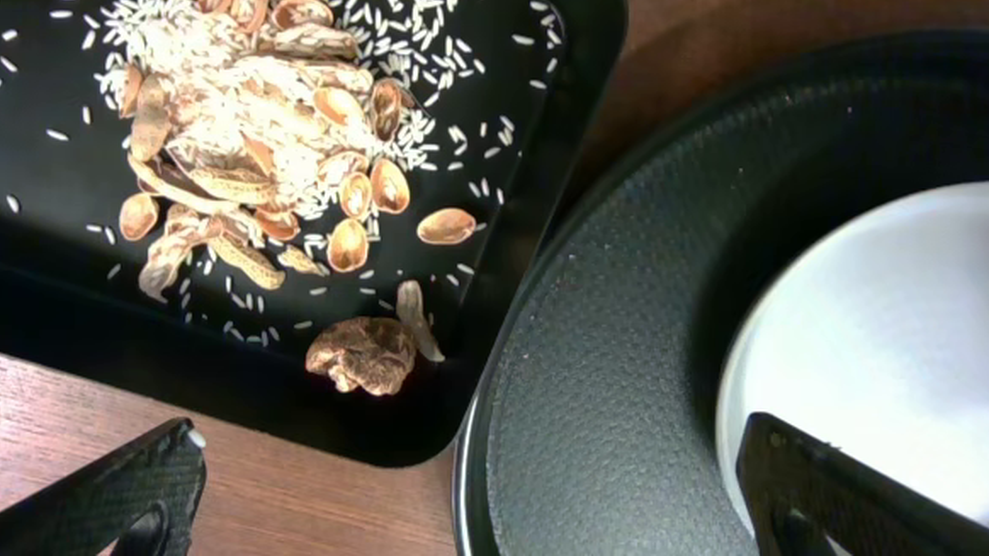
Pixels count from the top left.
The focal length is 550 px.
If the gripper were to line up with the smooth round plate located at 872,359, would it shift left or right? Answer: With respect to the fingers, the smooth round plate located at 872,359 is located on the right.
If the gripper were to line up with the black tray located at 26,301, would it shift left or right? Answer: With respect to the fingers, the black tray located at 26,301 is located on the left.
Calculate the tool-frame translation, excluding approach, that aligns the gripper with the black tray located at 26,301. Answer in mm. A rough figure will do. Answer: In the gripper's own frame, pointing the fingers straight at the black tray located at 26,301 calls for a shift of 162 millimeters to the left and 31 millimeters down.
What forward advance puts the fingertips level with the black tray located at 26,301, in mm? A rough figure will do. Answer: Counting only the direction the gripper points, the black tray located at 26,301 is ahead of the jaw tips by 98 millimeters.
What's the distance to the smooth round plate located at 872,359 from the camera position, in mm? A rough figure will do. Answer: The smooth round plate located at 872,359 has a depth from the camera of 242 millimeters.
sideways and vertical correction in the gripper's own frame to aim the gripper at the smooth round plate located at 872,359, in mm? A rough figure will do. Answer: Aligning the claw with the smooth round plate located at 872,359 in the gripper frame takes 176 millimeters to the right and 77 millimeters down.
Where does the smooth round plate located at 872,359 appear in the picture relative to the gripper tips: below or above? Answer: In the picture, the smooth round plate located at 872,359 is above the gripper tips.
